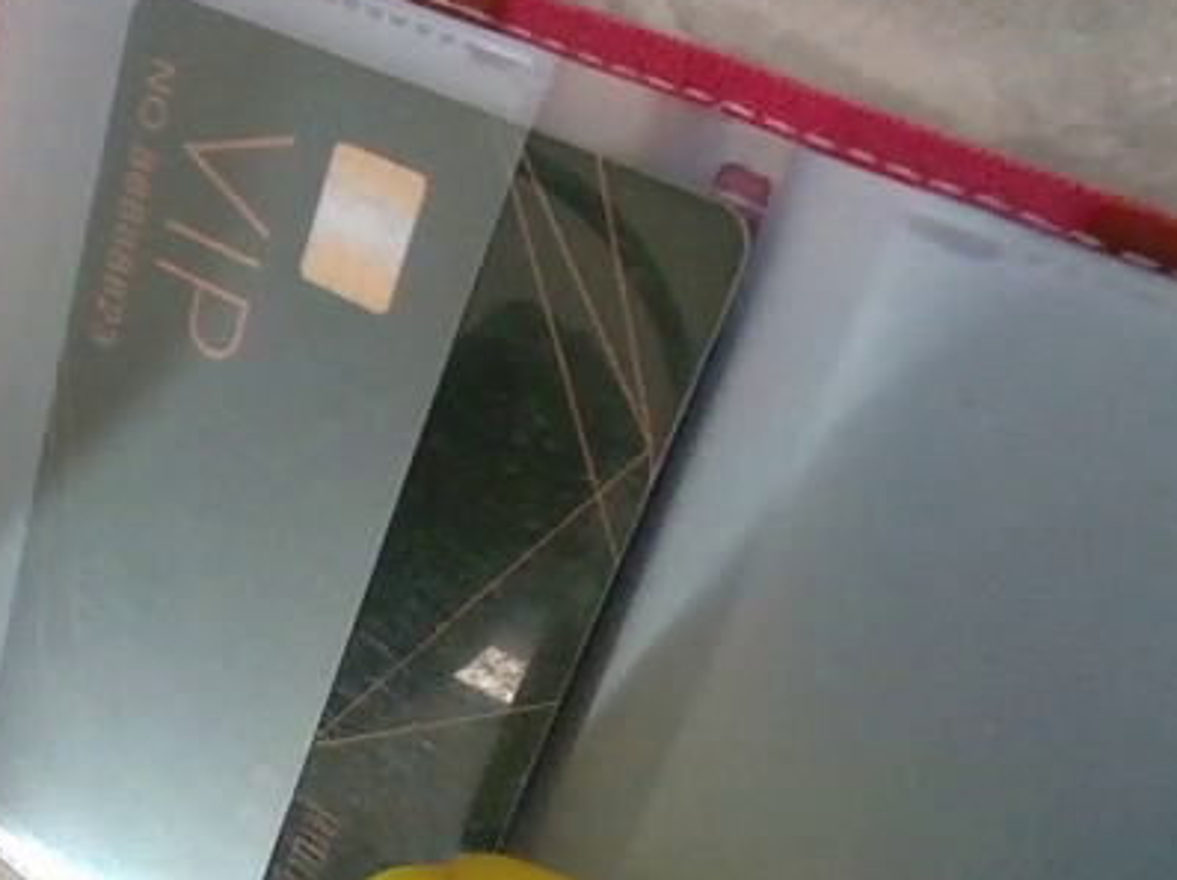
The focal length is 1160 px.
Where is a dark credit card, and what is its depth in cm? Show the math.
Pixel: (523, 540)
Edge pixels: (391, 527), (600, 601)
Size in pixels = √((600 − 391)² + (601 − 527)²) = 222 px
Physical size ≈ 1.9 cm
Distance = focal length × physical size / size in pixels = 1160 × 1.9 / 222 = 9.9 cm
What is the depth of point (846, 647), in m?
0.082
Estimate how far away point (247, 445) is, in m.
0.105
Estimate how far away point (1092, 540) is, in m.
0.073
